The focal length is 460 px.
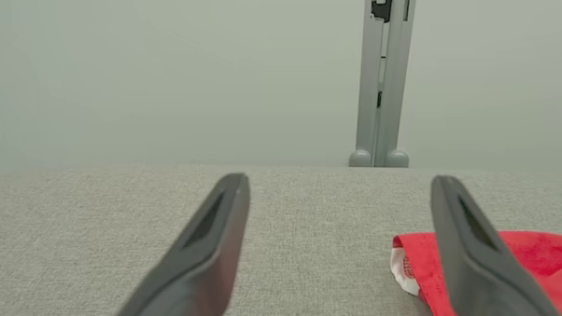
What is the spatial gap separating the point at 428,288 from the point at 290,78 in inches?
20.90

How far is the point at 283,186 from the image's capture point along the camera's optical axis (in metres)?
0.428

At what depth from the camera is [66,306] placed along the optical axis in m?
0.294

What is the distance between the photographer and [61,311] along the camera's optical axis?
0.950 feet

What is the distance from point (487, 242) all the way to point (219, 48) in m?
0.684

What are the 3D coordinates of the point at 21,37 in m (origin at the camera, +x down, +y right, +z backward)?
(-0.183, -0.393, -0.722)

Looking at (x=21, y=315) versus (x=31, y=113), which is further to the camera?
(x=31, y=113)

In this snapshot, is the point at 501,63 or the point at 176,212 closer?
the point at 176,212

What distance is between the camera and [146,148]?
798 mm

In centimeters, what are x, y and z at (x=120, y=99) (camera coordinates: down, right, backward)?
(-9.6, -25.7, -76.3)

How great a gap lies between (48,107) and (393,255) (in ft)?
2.172

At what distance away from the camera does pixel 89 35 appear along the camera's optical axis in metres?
0.720

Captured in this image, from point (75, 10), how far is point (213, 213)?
2.343ft

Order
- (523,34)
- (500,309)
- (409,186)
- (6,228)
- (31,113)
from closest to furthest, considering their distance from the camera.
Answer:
(500,309), (6,228), (409,186), (523,34), (31,113)

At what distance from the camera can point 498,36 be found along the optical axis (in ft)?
2.296

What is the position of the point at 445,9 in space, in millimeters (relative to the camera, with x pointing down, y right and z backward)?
(-231, 256, -687)

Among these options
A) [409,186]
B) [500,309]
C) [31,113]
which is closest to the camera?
[500,309]

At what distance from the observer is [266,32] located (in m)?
0.714

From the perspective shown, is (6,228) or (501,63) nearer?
(6,228)

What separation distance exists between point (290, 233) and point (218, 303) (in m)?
0.270

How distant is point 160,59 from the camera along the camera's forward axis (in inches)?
28.93

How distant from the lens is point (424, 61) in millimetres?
724

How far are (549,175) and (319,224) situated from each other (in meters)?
0.270
